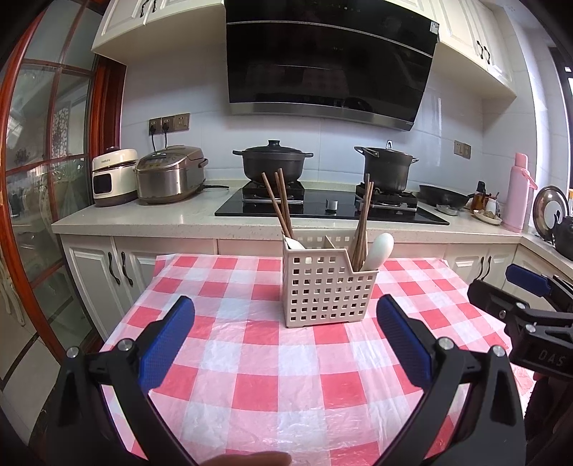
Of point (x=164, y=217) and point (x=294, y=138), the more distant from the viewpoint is point (x=294, y=138).
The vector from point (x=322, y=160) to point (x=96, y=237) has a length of 42.1 inches.
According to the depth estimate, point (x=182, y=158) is 28.7 inches from the camera.
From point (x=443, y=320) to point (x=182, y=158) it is 36.6 inches.
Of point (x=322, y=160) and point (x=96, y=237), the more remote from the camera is point (x=322, y=160).
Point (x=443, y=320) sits 13.4 inches from the camera.
